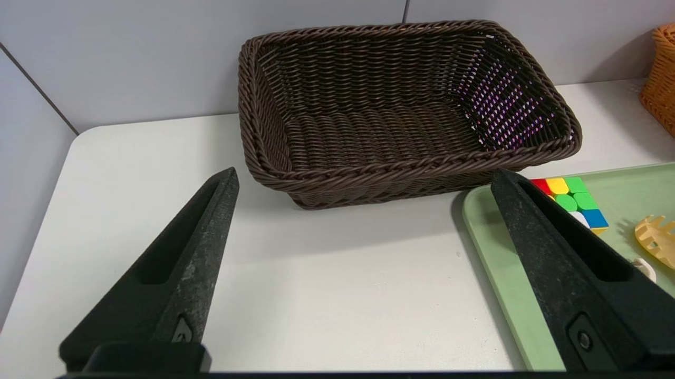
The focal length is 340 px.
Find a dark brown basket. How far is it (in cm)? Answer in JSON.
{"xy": [369, 121], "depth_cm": 42.3}
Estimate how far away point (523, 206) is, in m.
0.10
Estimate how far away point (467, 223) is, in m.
0.34
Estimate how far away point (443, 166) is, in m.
0.27
